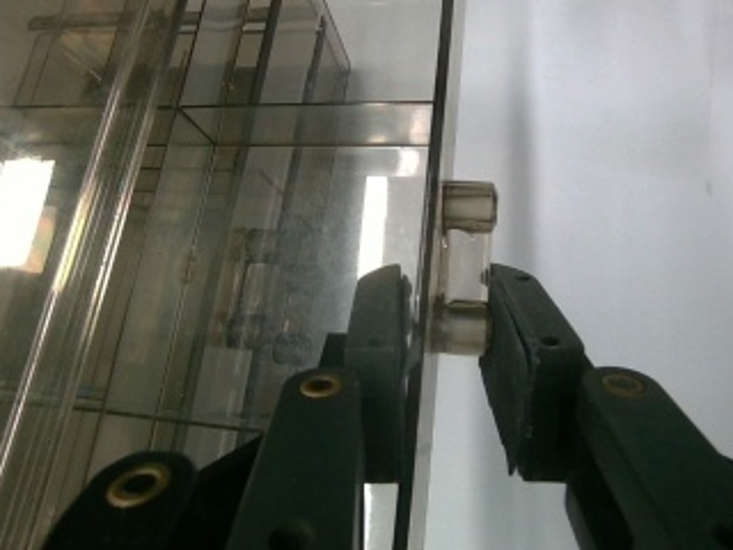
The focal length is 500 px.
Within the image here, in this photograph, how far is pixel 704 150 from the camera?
18.1 cm

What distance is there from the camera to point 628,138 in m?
0.188

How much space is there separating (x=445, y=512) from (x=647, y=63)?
19.1cm

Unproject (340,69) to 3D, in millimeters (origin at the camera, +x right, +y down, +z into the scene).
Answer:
(-11, -89, 217)

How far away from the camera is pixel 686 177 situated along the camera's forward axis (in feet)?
0.590

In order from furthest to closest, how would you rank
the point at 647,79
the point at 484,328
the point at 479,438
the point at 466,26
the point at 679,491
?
the point at 466,26 → the point at 647,79 → the point at 479,438 → the point at 484,328 → the point at 679,491

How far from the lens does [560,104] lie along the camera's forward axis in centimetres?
19.8

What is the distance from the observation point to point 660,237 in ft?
0.577

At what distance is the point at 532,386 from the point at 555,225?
12.5 centimetres

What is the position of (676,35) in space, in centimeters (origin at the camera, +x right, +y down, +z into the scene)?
(12.8, -9.9, 19.6)

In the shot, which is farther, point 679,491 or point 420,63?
point 420,63

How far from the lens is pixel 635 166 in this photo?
7.27 inches

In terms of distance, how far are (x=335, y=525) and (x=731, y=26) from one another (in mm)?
244

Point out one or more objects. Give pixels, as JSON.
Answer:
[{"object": "small clear knob", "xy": [466, 262]}]

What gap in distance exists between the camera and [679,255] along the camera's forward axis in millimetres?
173

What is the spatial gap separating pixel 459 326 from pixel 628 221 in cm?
12.1

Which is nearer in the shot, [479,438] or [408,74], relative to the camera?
[479,438]

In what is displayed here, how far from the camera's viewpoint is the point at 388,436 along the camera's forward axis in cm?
7.8
